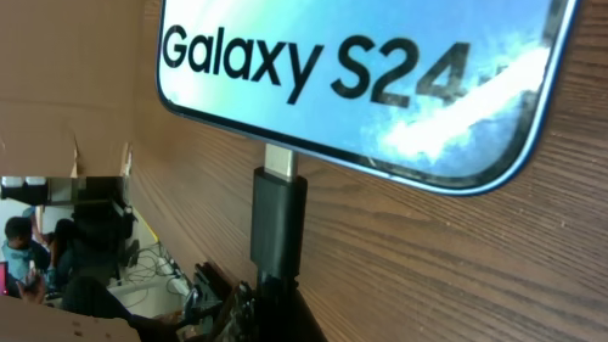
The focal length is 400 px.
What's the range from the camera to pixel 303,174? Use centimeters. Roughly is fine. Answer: 40 cm
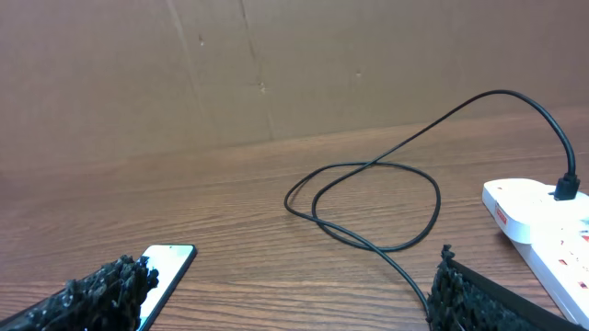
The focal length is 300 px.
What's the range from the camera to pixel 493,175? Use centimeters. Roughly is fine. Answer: 40 cm
